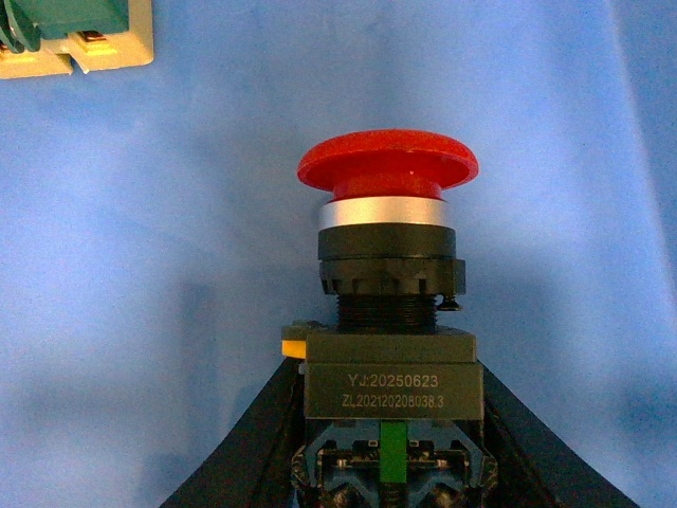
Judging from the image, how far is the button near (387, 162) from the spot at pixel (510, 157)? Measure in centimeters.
~5.6 centimeters

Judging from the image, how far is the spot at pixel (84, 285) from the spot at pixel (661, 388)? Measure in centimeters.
~15.8 centimeters

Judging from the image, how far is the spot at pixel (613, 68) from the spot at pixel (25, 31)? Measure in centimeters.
~15.5 centimeters

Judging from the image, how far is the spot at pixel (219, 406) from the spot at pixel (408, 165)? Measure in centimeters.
~7.8 centimeters

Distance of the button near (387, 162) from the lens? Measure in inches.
Looks like 3.2 inches.

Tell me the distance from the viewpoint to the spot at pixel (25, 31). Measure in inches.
Estimated at 3.8 inches.

